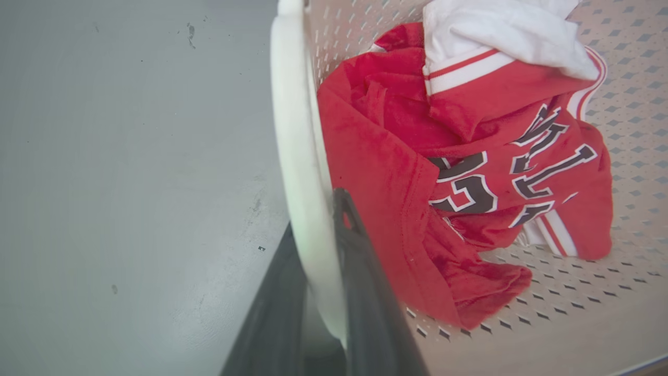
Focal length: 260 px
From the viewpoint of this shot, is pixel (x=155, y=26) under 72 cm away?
Yes
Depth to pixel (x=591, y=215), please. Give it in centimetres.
22.0
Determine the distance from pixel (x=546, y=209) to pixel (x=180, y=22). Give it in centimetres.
54.6
